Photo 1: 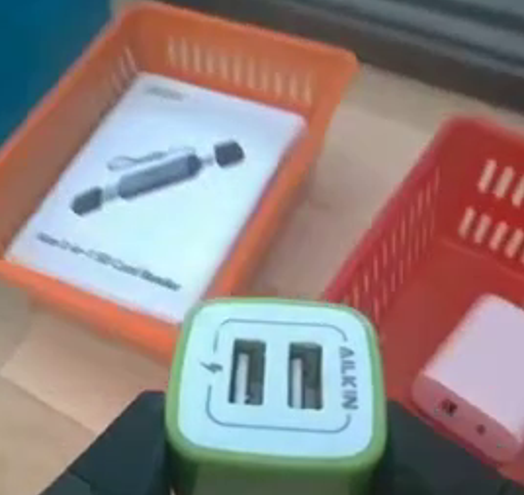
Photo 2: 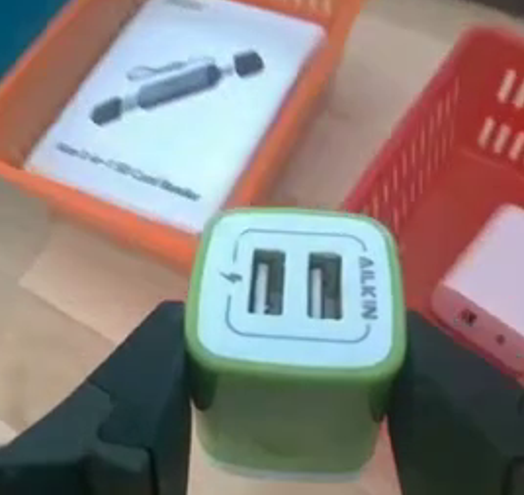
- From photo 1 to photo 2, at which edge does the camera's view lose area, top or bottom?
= top
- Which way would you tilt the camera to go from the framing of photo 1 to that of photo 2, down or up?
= down
